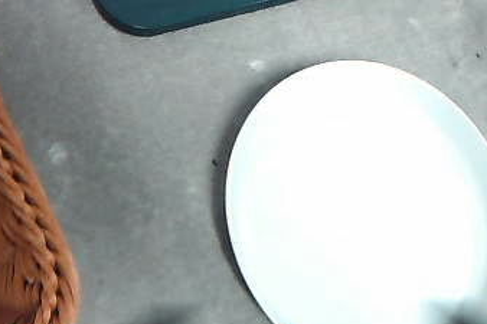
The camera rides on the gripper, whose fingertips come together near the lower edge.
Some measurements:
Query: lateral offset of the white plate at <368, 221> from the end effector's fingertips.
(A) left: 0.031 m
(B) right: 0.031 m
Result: B
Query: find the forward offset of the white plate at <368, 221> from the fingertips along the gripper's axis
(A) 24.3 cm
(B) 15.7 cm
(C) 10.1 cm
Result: A
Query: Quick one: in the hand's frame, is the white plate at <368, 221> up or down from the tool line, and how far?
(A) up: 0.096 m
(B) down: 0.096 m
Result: B
